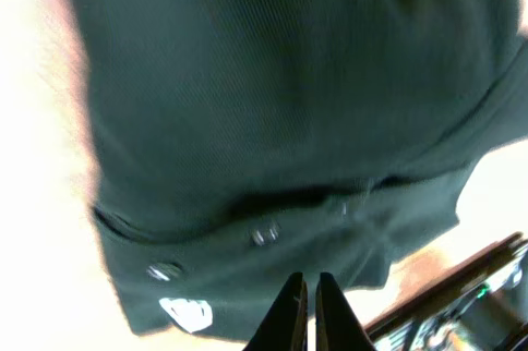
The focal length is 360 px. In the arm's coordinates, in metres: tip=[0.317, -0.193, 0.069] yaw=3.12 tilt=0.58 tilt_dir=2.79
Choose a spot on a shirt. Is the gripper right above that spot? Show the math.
Shirt: pixel (294, 98)
Spot straight below the gripper: (239, 185)
Gap right in the image ≈ 0.022 m
Gap up in the image ≈ 0.030 m
Image right, in the arm's axes = (cos(yaw), sin(yaw)) = (cos(3.12), sin(3.12)) = (-1.000, 0.022)
Image up, in the arm's axes = (-sin(yaw), cos(yaw)) = (-0.022, -1.000)
Move = gap right × image right + gap up × image up = 0.022 × (-1.000, 0.022) + 0.030 × (-0.022, -1.000) = (-0.023, -0.030) m
New position = tip + move = (0.317, -0.193) + (-0.023, -0.030) = (0.294, -0.223) m
Distance to move = √((-0.023)² + (-0.030)²) = 0.038 m
Lined up (within 0.02 m)? 0.038 ≥ 0.02, so no
